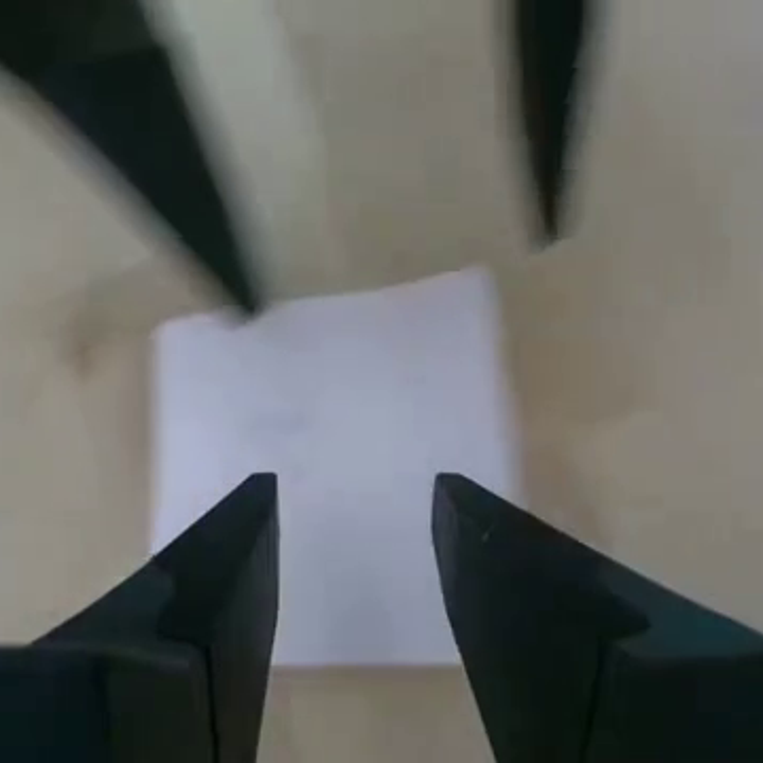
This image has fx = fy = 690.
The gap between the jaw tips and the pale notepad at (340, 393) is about 0.042m.
